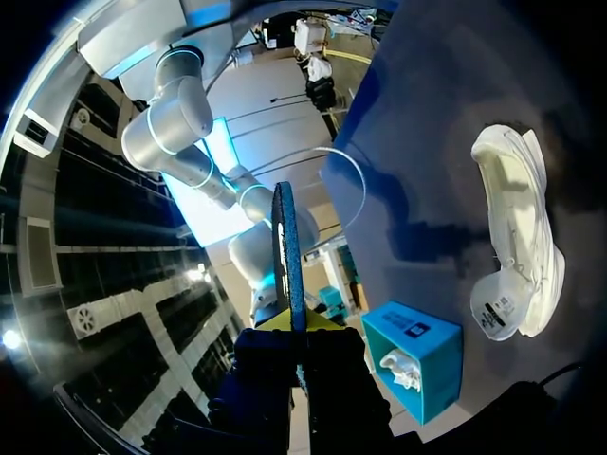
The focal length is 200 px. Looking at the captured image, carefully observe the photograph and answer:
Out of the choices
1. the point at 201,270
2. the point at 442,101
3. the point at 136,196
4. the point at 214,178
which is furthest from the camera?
the point at 201,270

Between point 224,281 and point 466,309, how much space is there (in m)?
2.291

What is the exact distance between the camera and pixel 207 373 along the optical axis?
14.700 feet

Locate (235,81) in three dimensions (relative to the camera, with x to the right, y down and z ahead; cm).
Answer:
(-83.9, -193.8, 192.7)

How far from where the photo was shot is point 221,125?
128.6cm

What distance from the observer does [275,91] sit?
2034mm

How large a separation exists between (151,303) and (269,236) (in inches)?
211.06

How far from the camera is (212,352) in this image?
5204mm

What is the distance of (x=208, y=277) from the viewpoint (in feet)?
20.596

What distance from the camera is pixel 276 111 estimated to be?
2.070 m

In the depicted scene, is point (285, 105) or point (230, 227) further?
point (285, 105)

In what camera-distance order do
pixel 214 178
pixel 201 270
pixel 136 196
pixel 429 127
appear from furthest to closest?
pixel 201 270, pixel 136 196, pixel 214 178, pixel 429 127

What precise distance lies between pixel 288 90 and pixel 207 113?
7.690 ft

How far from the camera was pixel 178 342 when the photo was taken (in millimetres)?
4073

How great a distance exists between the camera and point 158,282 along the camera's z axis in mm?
4296

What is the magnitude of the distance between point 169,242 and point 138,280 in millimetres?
1712

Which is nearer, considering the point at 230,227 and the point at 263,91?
the point at 230,227

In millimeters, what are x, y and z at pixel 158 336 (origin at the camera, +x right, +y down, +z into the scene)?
(-3537, 2575, 3554)

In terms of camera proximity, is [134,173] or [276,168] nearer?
[276,168]

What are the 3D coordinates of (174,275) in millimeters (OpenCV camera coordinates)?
(-3711, 1253, 4919)

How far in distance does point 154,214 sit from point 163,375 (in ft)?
14.822

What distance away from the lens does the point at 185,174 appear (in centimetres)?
43.1

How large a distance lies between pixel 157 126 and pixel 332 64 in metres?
2.178
